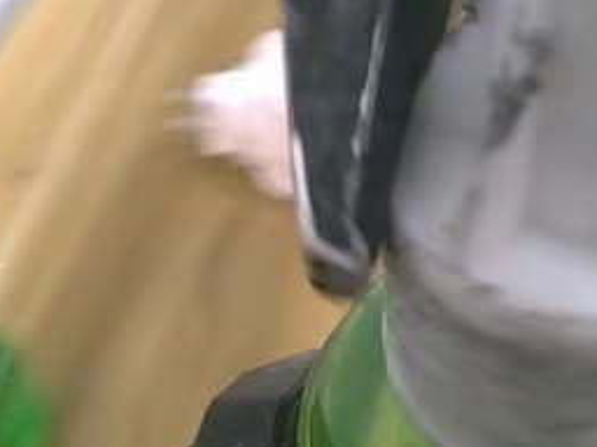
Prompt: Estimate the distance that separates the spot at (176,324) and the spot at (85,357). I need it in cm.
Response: about 2.9 centimeters

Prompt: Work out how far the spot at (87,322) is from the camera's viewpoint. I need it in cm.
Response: about 30.5 centimeters

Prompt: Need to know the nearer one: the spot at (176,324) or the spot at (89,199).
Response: the spot at (176,324)

